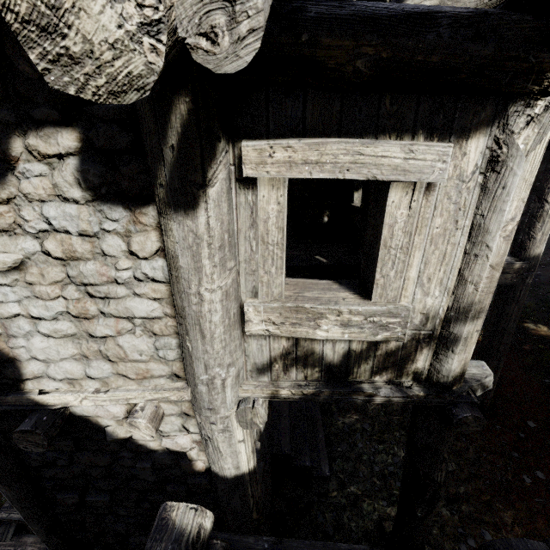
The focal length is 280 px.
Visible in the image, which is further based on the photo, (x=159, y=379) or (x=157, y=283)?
(x=159, y=379)

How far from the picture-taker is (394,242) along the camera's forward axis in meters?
2.06

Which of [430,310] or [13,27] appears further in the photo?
[430,310]

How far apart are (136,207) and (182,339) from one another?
3.62ft

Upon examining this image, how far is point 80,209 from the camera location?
2.00 metres

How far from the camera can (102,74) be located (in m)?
1.03

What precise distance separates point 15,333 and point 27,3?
2.58m

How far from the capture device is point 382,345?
2.50 m

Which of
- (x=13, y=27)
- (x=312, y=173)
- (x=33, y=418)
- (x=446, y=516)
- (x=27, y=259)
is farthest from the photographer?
(x=446, y=516)

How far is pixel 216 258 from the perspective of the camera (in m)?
1.99

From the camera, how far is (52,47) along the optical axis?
98cm

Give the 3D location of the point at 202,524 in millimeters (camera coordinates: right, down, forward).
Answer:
(-515, 1770, 1949)

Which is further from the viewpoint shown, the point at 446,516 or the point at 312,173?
the point at 446,516

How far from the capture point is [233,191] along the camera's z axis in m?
2.02

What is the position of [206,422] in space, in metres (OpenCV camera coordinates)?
(-0.65, 1.41, 2.63)

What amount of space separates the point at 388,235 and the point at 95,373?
9.41 ft

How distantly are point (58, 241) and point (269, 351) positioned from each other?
195 centimetres

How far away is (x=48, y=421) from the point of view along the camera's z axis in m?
2.58

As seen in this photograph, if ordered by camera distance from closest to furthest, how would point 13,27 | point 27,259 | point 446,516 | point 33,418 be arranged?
point 13,27, point 27,259, point 33,418, point 446,516

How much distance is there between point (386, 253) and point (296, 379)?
58.3 inches

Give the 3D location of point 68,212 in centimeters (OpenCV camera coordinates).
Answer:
(-152, -46, 202)

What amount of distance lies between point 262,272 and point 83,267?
1.42m

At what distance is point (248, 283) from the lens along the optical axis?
2.31 meters
